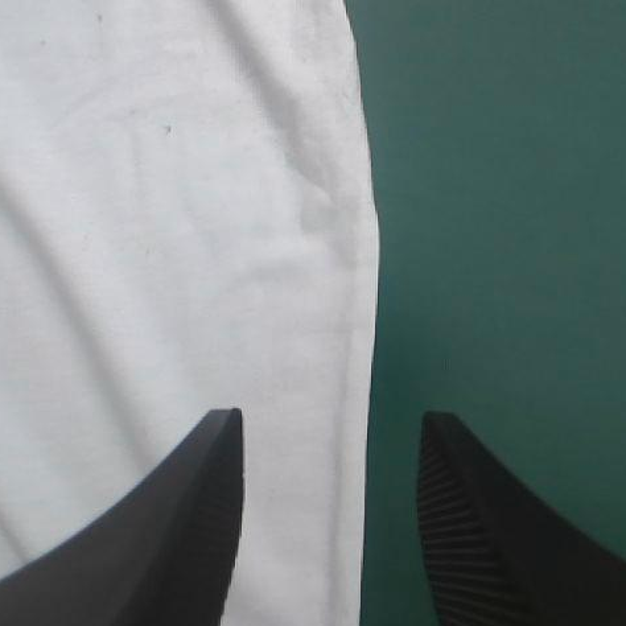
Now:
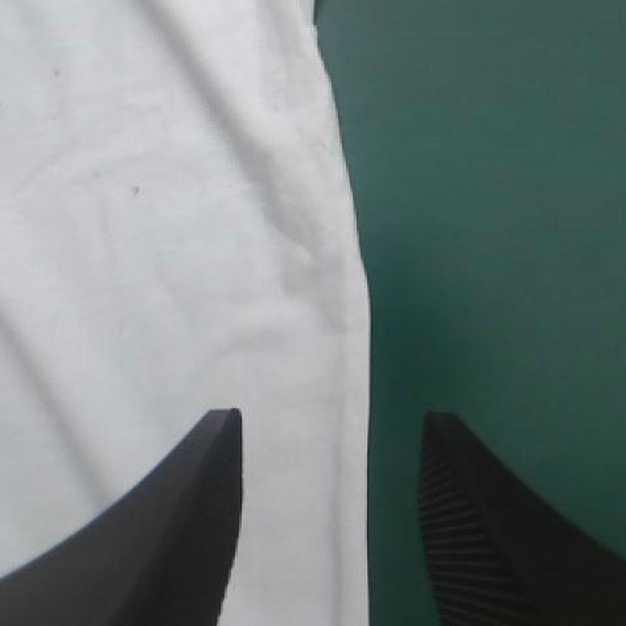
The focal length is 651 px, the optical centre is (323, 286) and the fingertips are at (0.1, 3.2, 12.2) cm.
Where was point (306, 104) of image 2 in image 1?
[332, 57]
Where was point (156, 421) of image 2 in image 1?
[177, 341]
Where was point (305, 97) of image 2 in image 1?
[332, 51]
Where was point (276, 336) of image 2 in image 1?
[292, 268]
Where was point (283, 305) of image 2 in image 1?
[299, 241]
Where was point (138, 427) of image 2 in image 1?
[159, 344]
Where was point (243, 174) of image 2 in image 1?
[269, 121]
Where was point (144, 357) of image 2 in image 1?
[168, 281]
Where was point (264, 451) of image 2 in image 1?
[277, 373]
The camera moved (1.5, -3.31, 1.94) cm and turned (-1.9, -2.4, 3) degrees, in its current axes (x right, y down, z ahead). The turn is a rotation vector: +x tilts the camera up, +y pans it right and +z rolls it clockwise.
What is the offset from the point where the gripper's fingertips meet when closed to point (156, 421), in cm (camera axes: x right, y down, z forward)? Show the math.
In image 1: (177, 341)
Lens distortion: small
Corrected for the turn = (177, 341) rotated by (1.9, 2.4, -3) degrees = (208, 326)
Parallax in y = 326 - 421 = -95 px
Pixels from centre = 326 - 286 = 40 px
Depth = (focal length · move down - pixels from centre · move ahead) / parallax = (651 · (-3.31) - 40 · 1.94) / (-95) = (-2154.81 - 77.6) / (-95) = -2232.41 / (-95) = 23.5 cm
Right of the camera = (x - centre x) · depth / focal length = (156 - 323) · 23.5 / 651 = -6.0 cm
Down from the camera = (y - centre y) · depth / focal length = (421 - 286) · 23.5 / 651 = 4.9 cm
Offset = (right, down, depth) - fingertips = (-6.0, 4.9, 23.5) - (0.1, 3.2, 12.2) = (-6.1, 1.7, 11.3) cm
Between the fingers? no
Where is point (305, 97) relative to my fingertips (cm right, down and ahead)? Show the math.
In image 1: (332, 51)
Lens distortion: small
Corrected for the turn = (332, 51) rotated by (1.9, 2.4, -3) degrees = (347, 25)
Parallax in y = 25 - 97 = -72 px
Pixels from centre = 25 - 286 = -261 px
Depth = (focal length · move down - pixels from centre · move ahead) / parallax = (651 · (-3.31) - (-261) · 1.94) / (-72) = (-2154.81 - (-506.34)) / (-72) = -1648.47 / (-72) = 22.9 cm
Right of the camera = (x - centre x) · depth / focal length = (305 - 323) · 22.9 / 651 = -0.6 cm
Down from the camera = (y - centre y) · depth / focal length = (97 - 286) · 22.9 / 651 = -6.6 cm
Offset = (right, down, depth) - fingertips = (-0.6, -6.6, 22.9) - (0.1, 3.2, 12.2) = (-0.7, -9.8, 10.7) cm
Between the fingers? no
